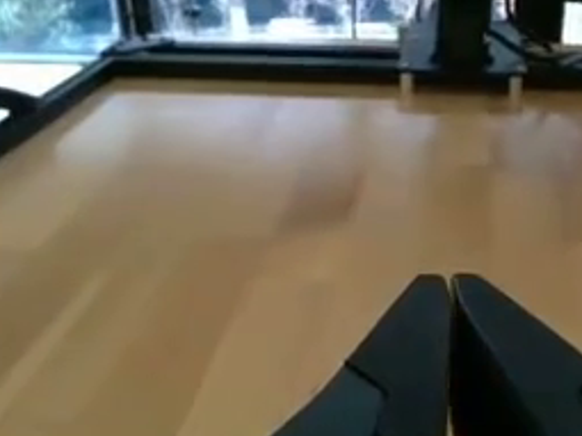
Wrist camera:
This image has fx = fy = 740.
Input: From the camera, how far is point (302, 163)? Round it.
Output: About 0.56 m
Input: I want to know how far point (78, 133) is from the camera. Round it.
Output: About 0.64 m
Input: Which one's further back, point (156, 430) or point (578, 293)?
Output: Point (578, 293)
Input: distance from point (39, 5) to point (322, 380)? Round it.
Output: About 3.39 m
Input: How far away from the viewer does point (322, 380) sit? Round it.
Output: About 0.34 m
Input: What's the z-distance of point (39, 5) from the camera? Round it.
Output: About 3.38 m
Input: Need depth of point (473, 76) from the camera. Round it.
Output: About 0.69 m
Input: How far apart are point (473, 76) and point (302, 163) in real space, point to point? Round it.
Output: About 0.23 m
